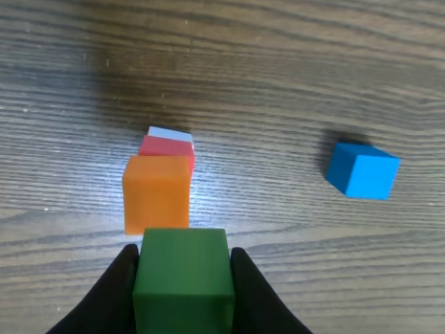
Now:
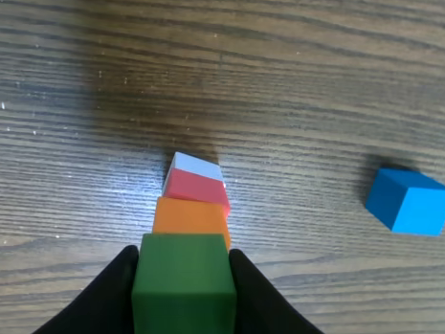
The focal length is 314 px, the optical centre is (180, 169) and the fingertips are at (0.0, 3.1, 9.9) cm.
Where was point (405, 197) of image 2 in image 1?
[355, 166]
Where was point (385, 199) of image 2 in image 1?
[341, 169]
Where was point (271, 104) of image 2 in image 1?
[237, 84]
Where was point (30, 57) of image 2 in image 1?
[21, 41]
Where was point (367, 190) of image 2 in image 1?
[326, 163]
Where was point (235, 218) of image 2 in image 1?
[209, 190]
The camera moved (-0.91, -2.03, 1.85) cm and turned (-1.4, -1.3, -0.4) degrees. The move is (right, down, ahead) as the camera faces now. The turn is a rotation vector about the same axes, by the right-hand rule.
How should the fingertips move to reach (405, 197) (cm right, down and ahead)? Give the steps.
Same point in image 1: (355, 166)
Lens distortion: small
With the camera's turn undone = (355, 166) rotated by (1.4, 1.3, 0.4) degrees = (365, 159)
Shift in x = 365 - 405 = -40 px
Pixels from centre = 365 - 180 = 185 px
Depth = (focal length * move right - pixels from centre * move ahead) / shift = (314 * (-0.91) - 185 * 1.85) / (-40) = (-285.74 - 342.25) / (-40) = -627.99 / (-40) = 15.7 cm
Right of the camera ~ 11.4 cm
Down from the camera ~ 1.4 cm
From the fingertips = (right, down, depth) - fingertips = (11.4, 1.4, 15.7) - (0.0, 3.1, 9.9) = (11.4, -1.7, 5.8) cm
Between the fingers? no
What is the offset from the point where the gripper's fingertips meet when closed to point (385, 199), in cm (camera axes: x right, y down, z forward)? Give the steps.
Same point in image 1: (341, 169)
Lens distortion: small
With the camera's turn undone = (341, 169) rotated by (1.4, 1.3, 0.4) degrees = (350, 162)
Shift in y = 162 - 199 = -37 px
Pixels from centre = 162 - 169 = -7 px
Depth = (focal length * move down - pixels from centre * move ahead) / shift = (314 * (-2.03) - (-7) * 1.85) / (-37) = (-637.42 - (-12.95)) / (-37) = -624.47 / (-37) = 16.9 cm
Right of the camera = (x - centre x) * depth / focal length = (385 - 180) * 16.9 / 314 = 11.0 cm
Down from the camera = (y - centre y) * depth / focal length = (199 - 169) * 16.9 / 314 = 1.6 cm
From the fingertips = (right, down, depth) - fingertips = (11.0, 1.6, 16.9) - (0.0, 3.1, 9.9) = (11.0, -1.5, 7.0) cm
Between the fingers? no
